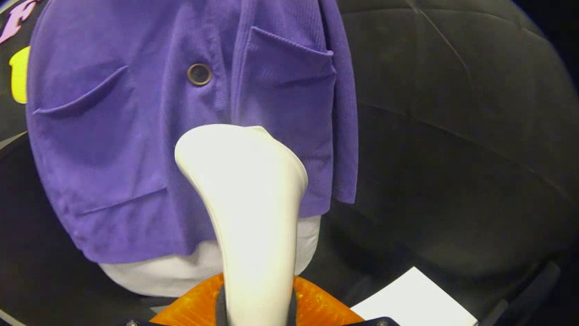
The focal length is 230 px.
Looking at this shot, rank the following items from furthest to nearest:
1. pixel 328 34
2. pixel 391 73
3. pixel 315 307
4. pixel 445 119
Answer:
1. pixel 391 73
2. pixel 445 119
3. pixel 328 34
4. pixel 315 307

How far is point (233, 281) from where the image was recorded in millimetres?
95

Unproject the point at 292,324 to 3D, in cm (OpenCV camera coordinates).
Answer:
(0.5, 7.7, 7.2)

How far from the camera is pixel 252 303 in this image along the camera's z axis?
87mm

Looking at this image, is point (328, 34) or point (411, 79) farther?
point (411, 79)

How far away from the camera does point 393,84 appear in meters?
0.482

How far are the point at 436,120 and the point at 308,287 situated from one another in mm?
481

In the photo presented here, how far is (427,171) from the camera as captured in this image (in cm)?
46.7

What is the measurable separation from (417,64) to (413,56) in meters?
0.026

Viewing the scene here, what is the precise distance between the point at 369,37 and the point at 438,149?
1.172 feet

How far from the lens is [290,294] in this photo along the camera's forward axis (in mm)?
99

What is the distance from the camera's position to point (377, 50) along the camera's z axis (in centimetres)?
48.1

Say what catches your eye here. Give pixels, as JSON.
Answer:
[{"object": "purple jacket", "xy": [140, 93]}, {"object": "dark tabletop", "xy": [15, 252]}]

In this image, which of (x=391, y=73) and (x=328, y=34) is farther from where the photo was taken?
(x=391, y=73)

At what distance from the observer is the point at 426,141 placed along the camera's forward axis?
451 millimetres

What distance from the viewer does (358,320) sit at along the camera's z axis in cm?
7.4

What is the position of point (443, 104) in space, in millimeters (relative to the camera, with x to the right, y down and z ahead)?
(337, -148, 393)

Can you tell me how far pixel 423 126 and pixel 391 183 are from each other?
0.617ft
